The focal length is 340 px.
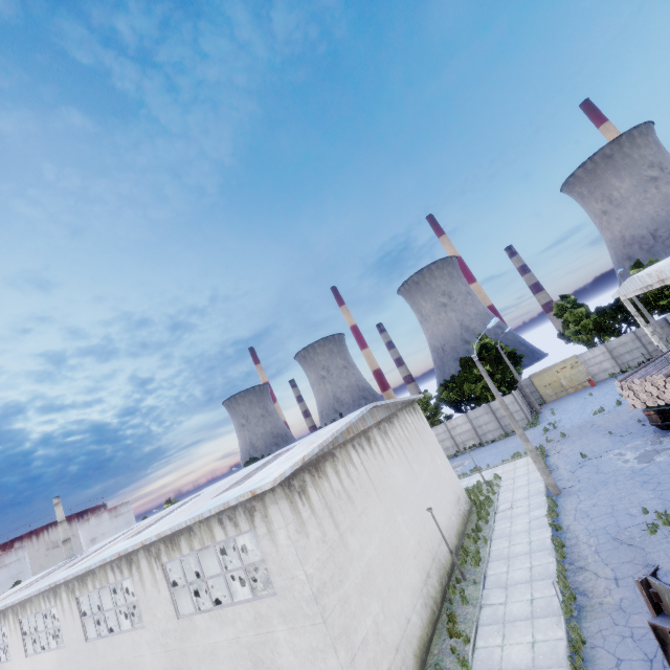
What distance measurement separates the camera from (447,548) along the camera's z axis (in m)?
17.3

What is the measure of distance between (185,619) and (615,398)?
3658cm

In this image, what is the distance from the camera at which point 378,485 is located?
1538 centimetres

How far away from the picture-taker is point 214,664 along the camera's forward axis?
1186cm

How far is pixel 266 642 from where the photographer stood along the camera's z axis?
420 inches

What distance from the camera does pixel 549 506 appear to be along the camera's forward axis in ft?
59.5

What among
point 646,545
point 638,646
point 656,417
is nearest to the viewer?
point 638,646

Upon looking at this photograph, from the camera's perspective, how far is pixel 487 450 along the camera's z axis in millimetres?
34469

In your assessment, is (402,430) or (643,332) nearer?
(402,430)

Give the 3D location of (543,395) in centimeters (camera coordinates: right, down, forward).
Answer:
(2642, 761, 4238)

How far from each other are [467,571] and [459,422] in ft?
80.6

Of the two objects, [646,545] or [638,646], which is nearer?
[638,646]

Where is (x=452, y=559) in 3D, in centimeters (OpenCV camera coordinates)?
(603, 1149, 1714)

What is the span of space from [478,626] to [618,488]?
33.6ft

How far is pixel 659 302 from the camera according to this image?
39.0 metres

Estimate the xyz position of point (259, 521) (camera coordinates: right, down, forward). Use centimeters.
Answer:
(-246, 605, 1084)

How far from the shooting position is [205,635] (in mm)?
12070

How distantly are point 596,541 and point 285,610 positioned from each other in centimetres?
1272

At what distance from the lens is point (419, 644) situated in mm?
12180

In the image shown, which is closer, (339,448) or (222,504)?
(222,504)

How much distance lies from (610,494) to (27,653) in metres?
33.6

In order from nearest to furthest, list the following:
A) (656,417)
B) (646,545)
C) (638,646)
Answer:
(638,646) < (646,545) < (656,417)

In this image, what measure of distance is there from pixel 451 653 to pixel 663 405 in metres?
17.9
